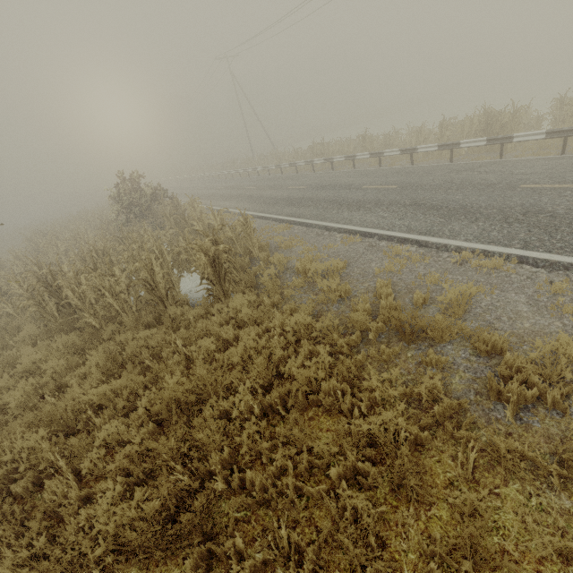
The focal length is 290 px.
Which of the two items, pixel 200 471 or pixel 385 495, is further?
pixel 200 471

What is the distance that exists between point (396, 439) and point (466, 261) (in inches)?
174

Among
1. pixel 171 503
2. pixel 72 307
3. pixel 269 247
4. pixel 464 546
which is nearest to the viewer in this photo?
pixel 464 546

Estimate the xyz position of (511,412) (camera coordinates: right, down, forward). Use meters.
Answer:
(2.51, 1.40, 3.19)

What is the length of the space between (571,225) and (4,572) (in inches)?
397

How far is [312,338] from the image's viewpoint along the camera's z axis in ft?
18.2

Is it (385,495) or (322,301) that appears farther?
(322,301)

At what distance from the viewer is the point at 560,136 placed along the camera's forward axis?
32.0 ft

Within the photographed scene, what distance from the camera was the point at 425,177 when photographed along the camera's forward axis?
11.4 m

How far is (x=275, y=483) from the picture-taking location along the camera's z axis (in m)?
3.49

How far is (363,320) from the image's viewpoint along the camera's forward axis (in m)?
4.98

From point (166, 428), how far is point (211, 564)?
2.10 metres

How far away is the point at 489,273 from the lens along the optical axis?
220 inches

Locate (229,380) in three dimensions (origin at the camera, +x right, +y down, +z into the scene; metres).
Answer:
(-0.92, 1.54, 4.66)

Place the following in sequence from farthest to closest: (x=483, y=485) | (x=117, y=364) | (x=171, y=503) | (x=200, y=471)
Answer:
(x=117, y=364), (x=200, y=471), (x=171, y=503), (x=483, y=485)

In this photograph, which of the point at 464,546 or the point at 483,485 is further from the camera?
the point at 483,485

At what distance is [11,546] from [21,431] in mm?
1817

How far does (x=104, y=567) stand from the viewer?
10.5 feet

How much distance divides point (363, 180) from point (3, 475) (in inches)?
581

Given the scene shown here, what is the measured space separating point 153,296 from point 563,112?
18.8m

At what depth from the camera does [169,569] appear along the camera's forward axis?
3.03 meters

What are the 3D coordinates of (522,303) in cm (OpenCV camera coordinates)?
(386, 29, 468)
